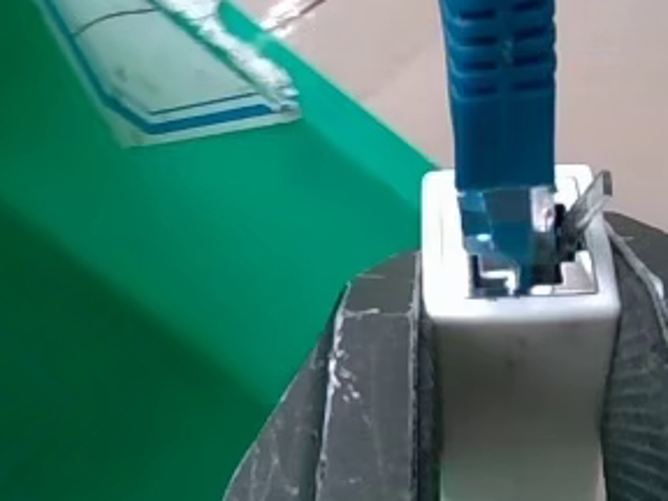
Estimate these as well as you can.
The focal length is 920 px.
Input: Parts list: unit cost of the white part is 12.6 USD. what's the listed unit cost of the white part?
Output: 12.6 USD
Input: What is the distance between the surface at (158, 38) and the surface at (618, 481), measured point to point?
Output: They're about 12.7 cm apart.
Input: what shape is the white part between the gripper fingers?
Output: It's a rectangular block with an opening in the top.
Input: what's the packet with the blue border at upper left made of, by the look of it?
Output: clear plastic
Input: The white coupler at pixel (516, 407) is how far from the surface at (578, 284)?
Output: Around 1.4 cm.
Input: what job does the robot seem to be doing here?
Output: plugging or unplugging a cable connector
